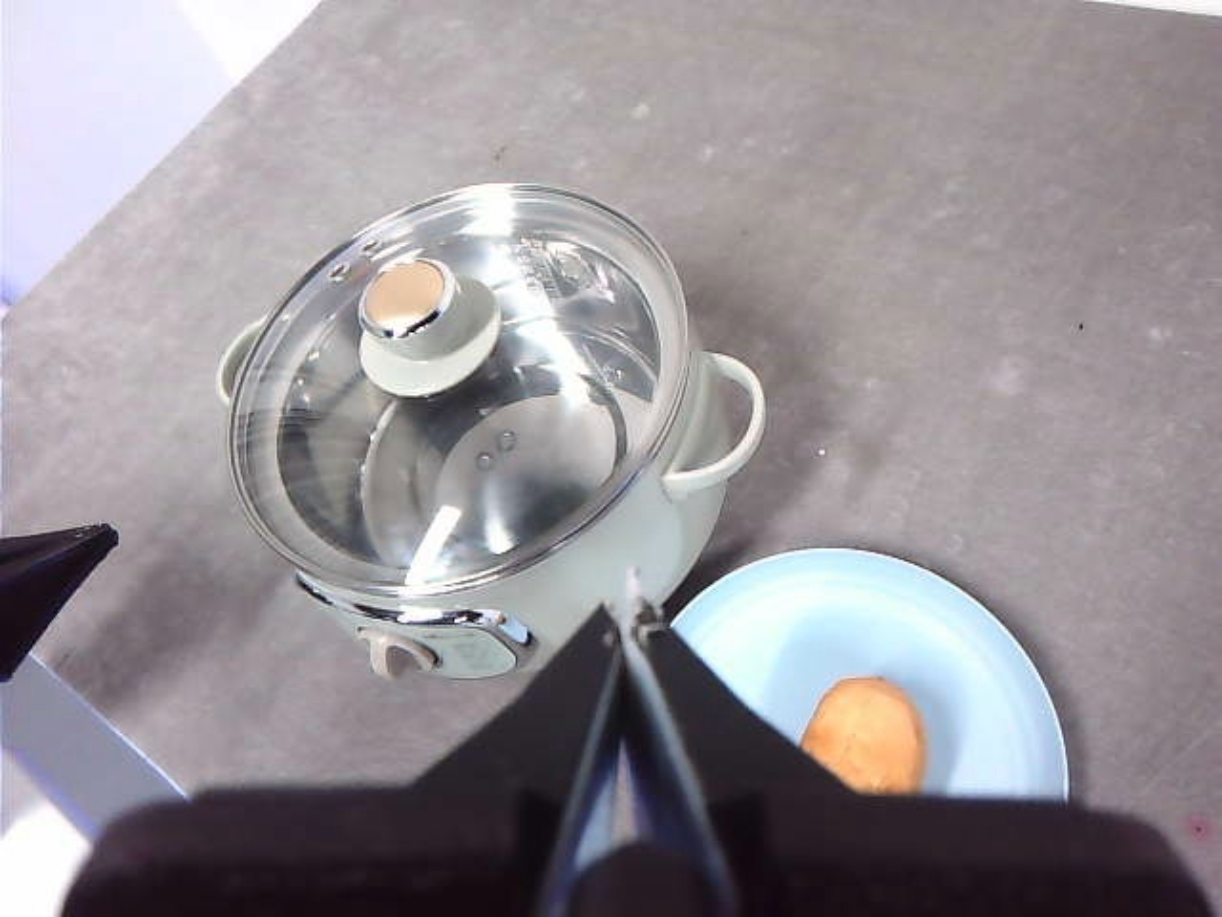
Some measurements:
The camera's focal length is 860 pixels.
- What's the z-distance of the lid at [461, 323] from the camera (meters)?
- 0.390m
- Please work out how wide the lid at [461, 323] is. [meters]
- 0.238m
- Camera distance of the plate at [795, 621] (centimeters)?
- 45.8cm
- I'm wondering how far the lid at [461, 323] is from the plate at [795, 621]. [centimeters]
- 23.2cm
